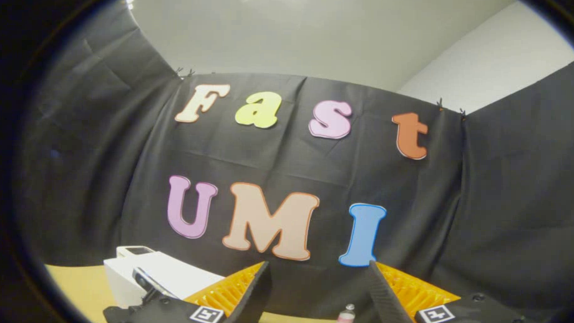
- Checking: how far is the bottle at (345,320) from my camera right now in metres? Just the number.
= 0.484
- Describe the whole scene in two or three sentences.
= Colourful letters spelling "Fast UMI" are fixed in two rows on a black cloth backdrop. Below them are a white box-like object on the left and a small object at the bottom, near a tan surface. Two gripper fingers with yellow-orange inner parts reach in from the bottom of the view.
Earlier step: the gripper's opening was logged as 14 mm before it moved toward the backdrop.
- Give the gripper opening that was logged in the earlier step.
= The logged gripper opening was 14 mm.
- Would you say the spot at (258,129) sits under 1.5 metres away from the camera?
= yes
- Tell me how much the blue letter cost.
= Can't tell from the photo.
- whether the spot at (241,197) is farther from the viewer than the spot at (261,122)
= no
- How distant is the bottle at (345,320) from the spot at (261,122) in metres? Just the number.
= 0.995
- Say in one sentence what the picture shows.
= A wide-angle view from a gripper shows colourful letters reading "Fast UMI" on a black cloth backdrop.
